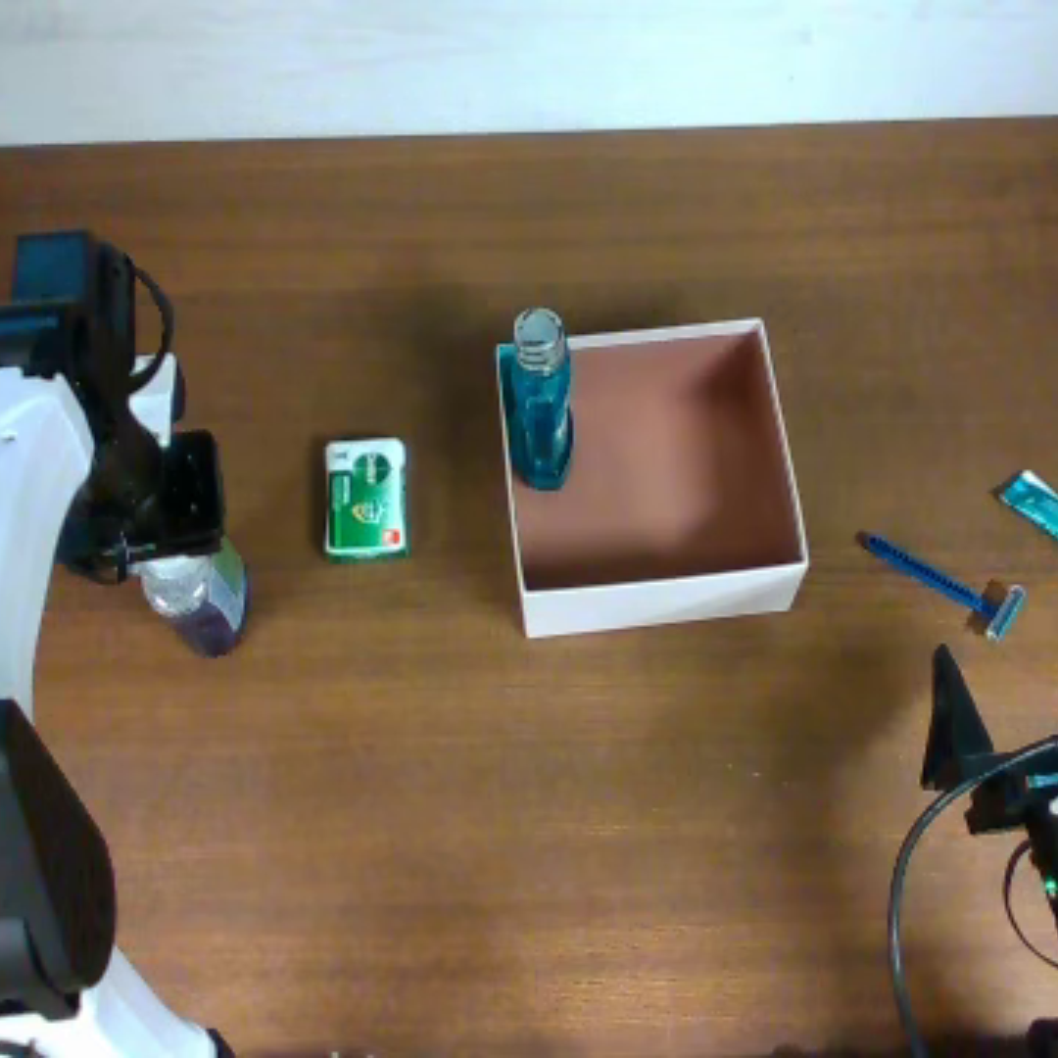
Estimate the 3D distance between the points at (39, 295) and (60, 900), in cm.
32.8
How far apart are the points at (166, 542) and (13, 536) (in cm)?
23.1
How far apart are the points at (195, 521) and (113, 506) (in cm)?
5.6
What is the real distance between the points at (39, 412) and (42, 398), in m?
0.007
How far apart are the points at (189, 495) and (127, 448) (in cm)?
8.5
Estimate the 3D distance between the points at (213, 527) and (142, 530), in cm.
3.8
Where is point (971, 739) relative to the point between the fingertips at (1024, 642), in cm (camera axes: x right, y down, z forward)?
-5.0, 4.5, -6.6
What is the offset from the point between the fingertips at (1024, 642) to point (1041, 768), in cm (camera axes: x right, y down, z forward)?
-1.5, 6.0, -7.3
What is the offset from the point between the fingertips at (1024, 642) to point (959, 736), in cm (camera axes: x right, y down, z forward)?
-5.5, 4.4, -6.4
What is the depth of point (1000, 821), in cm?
72.7
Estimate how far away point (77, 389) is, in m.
0.595
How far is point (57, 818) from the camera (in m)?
0.478
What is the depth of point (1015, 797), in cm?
69.1
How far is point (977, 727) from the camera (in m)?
0.711
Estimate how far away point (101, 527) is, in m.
0.729
